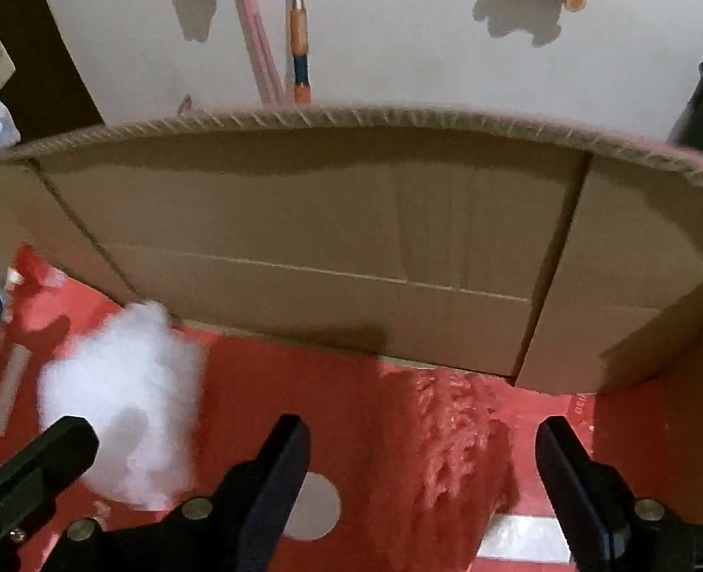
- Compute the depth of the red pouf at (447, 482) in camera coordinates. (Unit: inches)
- In this image, the depth of the red pouf at (447, 482) is roughly 5.0 in.
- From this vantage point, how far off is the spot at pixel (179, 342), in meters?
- From where the picture was taken, the spot at pixel (179, 342) is about 0.173 m away.
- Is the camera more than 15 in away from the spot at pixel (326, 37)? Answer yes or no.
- Yes.
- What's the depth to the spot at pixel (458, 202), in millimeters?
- The spot at pixel (458, 202) appears at a camera distance of 110 mm.
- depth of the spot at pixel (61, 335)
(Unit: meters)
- The range from the camera to the spot at pixel (61, 335) is 0.220 m.
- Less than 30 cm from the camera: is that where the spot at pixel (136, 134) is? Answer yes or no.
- Yes.
